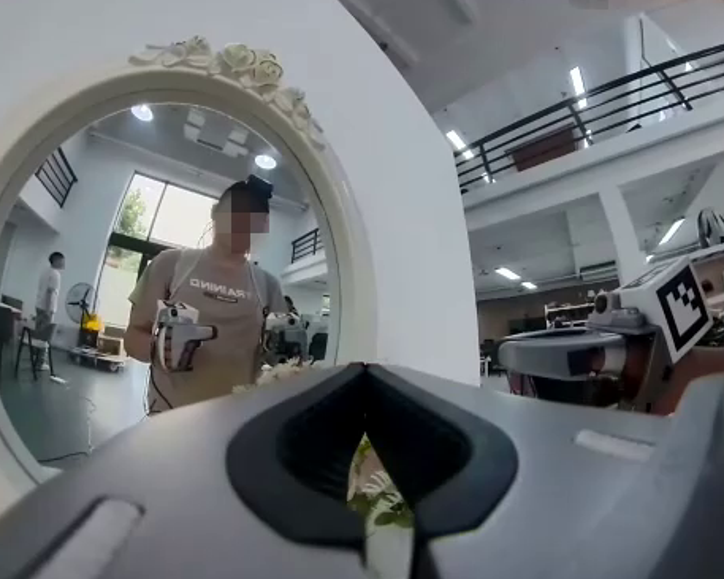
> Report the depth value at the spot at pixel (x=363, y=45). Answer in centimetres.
56.0 centimetres
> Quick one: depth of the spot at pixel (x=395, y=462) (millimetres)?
90 millimetres
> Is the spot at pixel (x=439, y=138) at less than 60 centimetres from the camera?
no
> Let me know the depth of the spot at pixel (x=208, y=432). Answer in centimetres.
5.2 centimetres
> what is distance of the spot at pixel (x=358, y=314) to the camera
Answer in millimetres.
348 millimetres
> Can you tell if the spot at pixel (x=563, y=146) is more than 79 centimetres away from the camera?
yes
